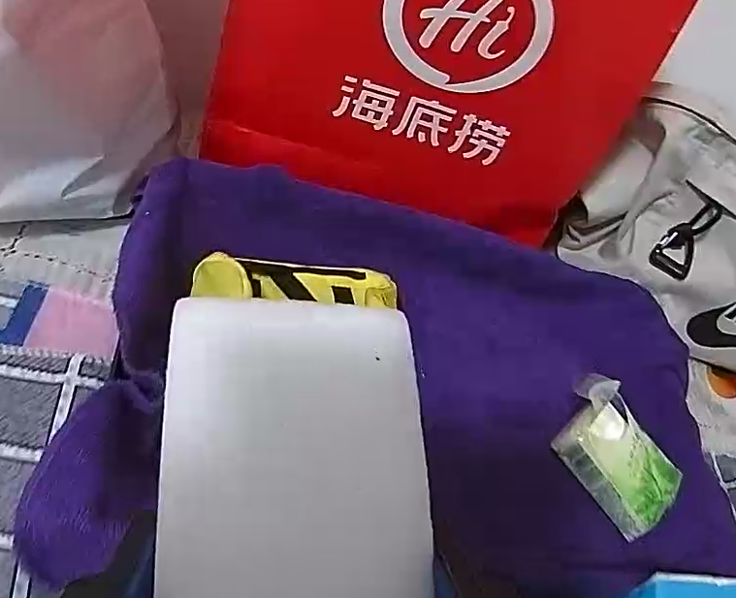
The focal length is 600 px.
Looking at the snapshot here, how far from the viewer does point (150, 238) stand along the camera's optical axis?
261 mm

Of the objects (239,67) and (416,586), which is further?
(239,67)

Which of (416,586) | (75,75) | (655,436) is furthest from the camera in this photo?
(655,436)

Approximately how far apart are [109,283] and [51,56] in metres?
0.120

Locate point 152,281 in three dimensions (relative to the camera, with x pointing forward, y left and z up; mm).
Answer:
(251, 94, 9)

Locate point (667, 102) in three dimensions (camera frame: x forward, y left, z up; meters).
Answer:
(0.346, -0.200, 0.134)

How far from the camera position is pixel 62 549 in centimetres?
16.6

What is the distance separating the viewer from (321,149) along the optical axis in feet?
1.074

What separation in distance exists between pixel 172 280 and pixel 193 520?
192 millimetres

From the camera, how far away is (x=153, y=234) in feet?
0.868

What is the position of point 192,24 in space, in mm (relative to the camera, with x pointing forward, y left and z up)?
(335, 103, 175)

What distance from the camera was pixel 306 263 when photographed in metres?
0.326

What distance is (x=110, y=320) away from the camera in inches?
10.41

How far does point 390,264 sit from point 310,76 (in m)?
0.116

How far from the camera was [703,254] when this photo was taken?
1.240 feet

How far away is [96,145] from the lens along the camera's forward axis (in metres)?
0.265

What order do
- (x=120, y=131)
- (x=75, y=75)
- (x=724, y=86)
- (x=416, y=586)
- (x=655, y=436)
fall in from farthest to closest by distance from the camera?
(x=724, y=86)
(x=655, y=436)
(x=120, y=131)
(x=75, y=75)
(x=416, y=586)

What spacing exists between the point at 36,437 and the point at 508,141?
0.922ft

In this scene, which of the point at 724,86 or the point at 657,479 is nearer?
the point at 657,479

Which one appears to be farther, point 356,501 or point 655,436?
point 655,436

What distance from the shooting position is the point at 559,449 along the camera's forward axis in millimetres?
307

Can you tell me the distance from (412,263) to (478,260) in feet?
0.139

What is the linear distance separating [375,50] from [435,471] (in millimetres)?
209
